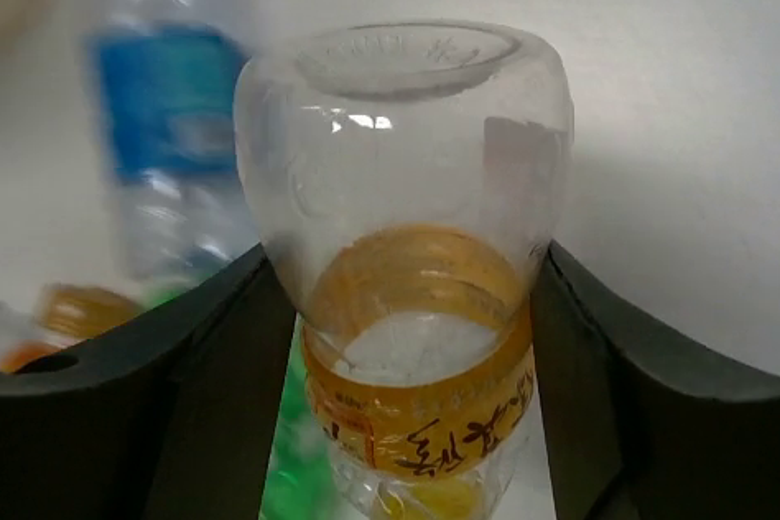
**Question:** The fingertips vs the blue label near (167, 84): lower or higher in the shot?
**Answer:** The fingertips are lower in the shot.

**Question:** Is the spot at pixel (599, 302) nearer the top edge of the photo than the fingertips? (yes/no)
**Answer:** No.

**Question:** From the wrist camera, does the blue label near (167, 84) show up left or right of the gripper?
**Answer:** Left, that's it.

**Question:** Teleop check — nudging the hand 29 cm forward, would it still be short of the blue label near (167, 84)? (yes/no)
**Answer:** no

